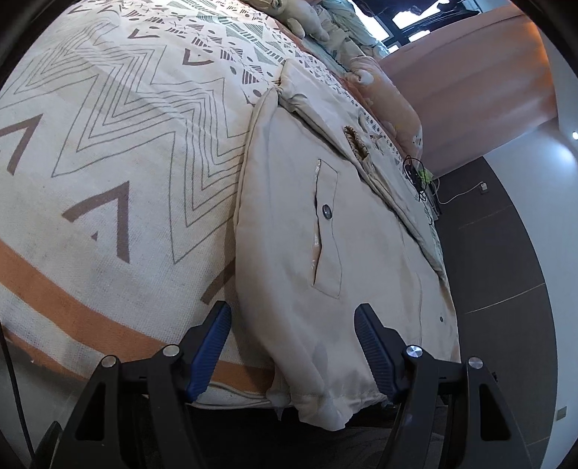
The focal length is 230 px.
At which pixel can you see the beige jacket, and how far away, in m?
[292, 255], 0.148 m

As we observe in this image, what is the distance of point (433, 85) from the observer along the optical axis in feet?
3.698

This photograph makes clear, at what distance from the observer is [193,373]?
6.0 centimetres

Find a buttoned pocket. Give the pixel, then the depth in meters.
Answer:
[327, 226], 0.196 meters

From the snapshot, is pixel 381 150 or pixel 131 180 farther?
pixel 381 150

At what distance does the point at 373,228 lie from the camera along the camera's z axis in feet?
0.922

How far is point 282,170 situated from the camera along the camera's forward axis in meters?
0.184

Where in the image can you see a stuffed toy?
(292, 14)

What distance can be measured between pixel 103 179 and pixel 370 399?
23.0 cm

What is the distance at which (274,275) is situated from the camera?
114 mm

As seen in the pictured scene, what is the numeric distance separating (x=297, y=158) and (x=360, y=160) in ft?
0.628

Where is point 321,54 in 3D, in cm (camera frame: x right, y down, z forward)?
(16.8, -94.6, 91.4)

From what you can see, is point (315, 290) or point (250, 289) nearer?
point (250, 289)

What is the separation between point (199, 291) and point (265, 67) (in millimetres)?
386

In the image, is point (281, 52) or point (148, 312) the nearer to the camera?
point (148, 312)

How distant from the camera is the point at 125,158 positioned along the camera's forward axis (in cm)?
9.6

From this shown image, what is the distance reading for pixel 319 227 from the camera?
0.612ft

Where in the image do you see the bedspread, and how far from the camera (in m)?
(106, 162), 0.086 m

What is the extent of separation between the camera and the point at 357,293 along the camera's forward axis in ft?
0.618

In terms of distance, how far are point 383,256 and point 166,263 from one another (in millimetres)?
249

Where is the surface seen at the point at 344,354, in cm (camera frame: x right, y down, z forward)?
(3.9, 8.3, 14.0)
